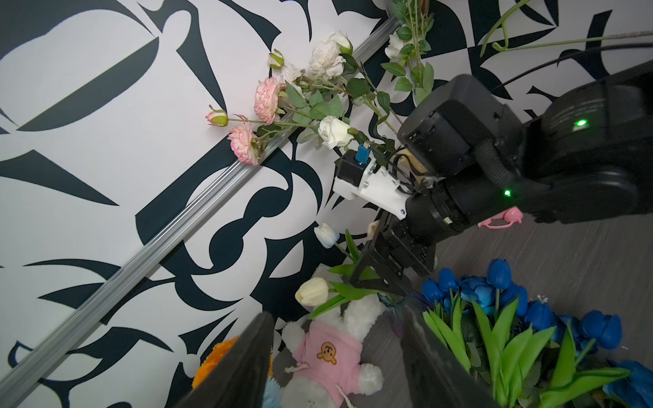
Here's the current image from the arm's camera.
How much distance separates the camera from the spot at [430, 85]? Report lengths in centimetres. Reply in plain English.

In this image, the depth of the spot at [430, 85] is roughly 50.1 cm.

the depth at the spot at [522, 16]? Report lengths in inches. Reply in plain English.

The spot at [522, 16] is at a depth of 17.2 in.

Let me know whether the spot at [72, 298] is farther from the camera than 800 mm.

nope

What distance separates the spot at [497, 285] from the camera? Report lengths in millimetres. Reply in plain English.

The spot at [497, 285] sits 359 mm from the camera.

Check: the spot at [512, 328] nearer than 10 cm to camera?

nope

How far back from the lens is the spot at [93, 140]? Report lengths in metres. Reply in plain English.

In camera coordinates, the spot at [93, 140] has a depth of 0.346 m.

